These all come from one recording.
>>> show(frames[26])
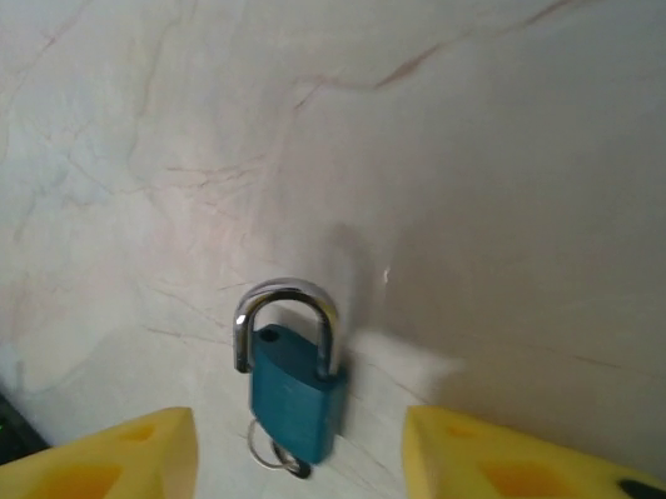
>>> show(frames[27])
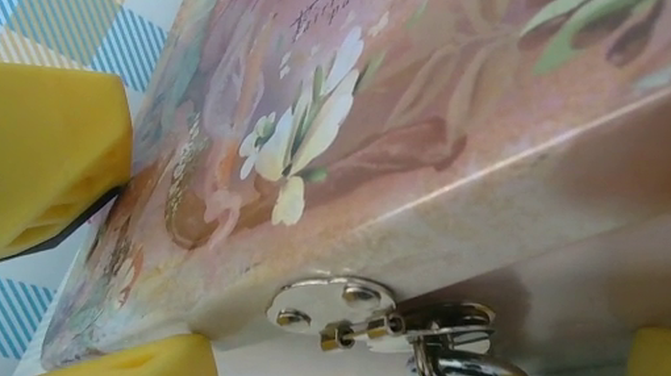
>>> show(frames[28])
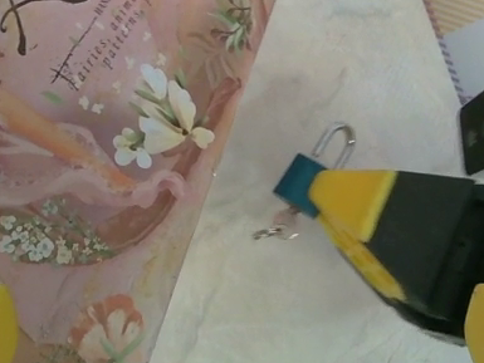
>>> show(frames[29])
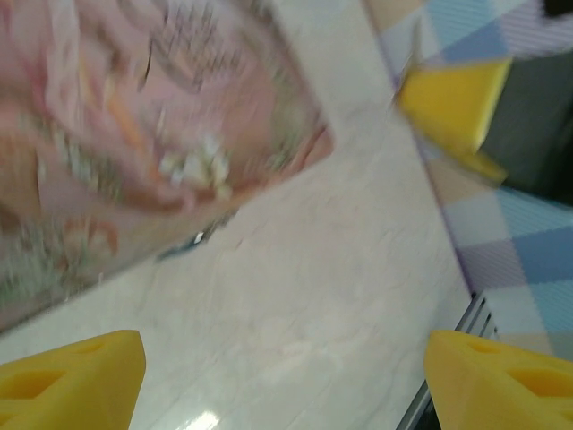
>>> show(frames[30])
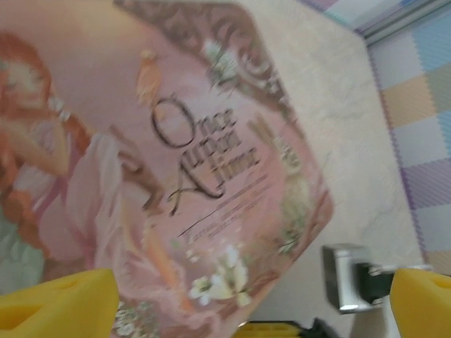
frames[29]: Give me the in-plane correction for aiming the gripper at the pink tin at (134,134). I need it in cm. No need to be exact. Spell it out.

Left six centimetres, up four centimetres.

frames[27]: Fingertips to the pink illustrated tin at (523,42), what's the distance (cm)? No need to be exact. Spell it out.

Six centimetres.

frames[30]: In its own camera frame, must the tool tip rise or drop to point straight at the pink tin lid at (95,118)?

Up.

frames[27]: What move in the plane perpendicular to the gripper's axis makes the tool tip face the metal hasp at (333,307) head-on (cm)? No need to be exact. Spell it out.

Left one centimetre, up two centimetres.

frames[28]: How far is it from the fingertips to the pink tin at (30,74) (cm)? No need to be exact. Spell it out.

Eight centimetres.

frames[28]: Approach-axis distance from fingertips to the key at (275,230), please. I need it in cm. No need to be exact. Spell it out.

Seventeen centimetres.

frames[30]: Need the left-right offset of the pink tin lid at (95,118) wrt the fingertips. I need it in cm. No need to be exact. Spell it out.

Left seven centimetres.

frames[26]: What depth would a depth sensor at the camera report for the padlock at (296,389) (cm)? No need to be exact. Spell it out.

Eleven centimetres.

